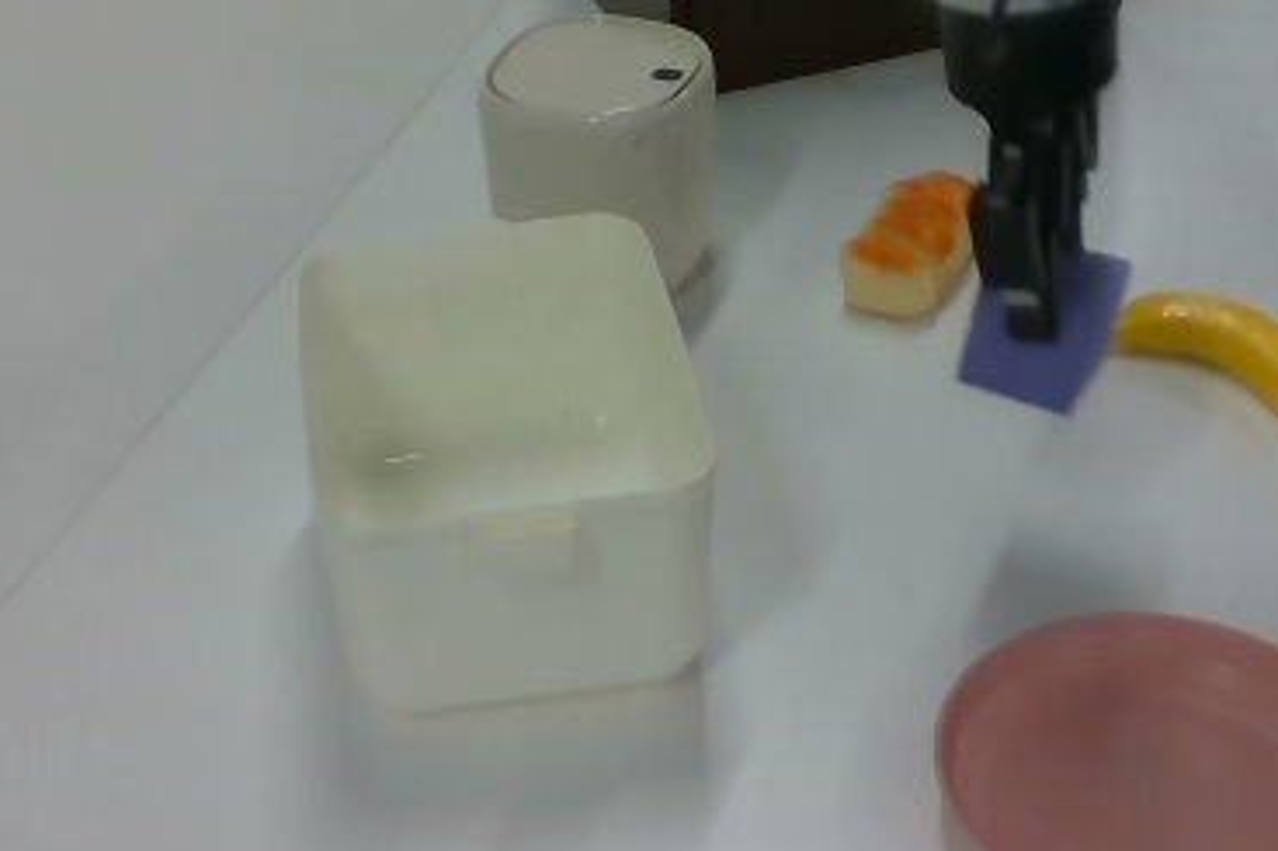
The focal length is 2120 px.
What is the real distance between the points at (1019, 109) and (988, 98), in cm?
1.4
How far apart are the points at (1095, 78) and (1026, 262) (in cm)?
8.6
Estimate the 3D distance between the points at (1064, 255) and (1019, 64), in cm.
15.6
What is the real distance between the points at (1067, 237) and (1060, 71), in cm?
13.9
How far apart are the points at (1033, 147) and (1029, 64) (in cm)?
4.1
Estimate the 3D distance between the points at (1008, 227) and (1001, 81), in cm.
6.4
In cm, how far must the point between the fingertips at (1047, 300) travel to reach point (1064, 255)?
2.8
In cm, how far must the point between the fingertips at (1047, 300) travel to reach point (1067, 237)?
3.3
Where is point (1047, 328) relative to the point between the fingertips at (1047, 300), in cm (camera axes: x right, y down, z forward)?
-0.7, 1.4, -2.9
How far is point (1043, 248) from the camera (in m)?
0.967
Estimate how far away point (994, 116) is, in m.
0.934
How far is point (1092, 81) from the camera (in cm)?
92.2
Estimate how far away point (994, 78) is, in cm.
92.2
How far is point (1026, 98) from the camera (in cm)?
92.2
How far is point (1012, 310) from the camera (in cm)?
99.2
